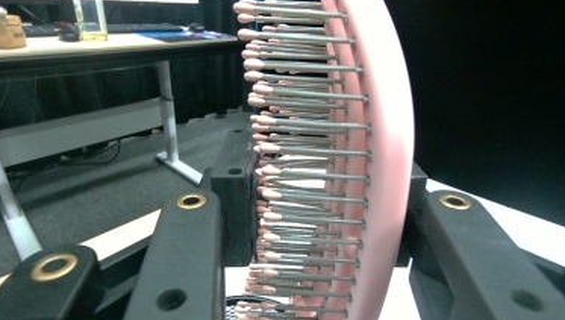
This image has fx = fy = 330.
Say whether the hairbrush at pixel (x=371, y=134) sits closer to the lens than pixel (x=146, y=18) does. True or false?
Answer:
True.
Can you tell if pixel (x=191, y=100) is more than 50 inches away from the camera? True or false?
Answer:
True.
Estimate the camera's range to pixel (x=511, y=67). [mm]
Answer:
About 429 millimetres.
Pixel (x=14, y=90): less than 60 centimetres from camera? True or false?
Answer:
False.
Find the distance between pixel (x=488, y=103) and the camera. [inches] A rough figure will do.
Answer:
About 18 inches.
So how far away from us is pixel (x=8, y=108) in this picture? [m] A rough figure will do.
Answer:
About 1.43 metres.
